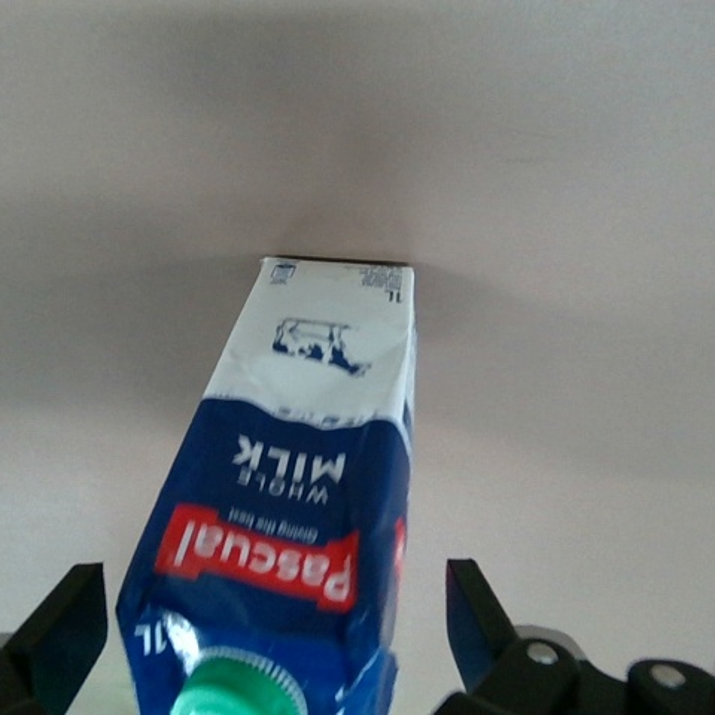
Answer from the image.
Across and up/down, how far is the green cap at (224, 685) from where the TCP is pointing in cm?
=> 1.2 cm left, then 2.0 cm down.
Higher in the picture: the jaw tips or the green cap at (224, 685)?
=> The jaw tips.
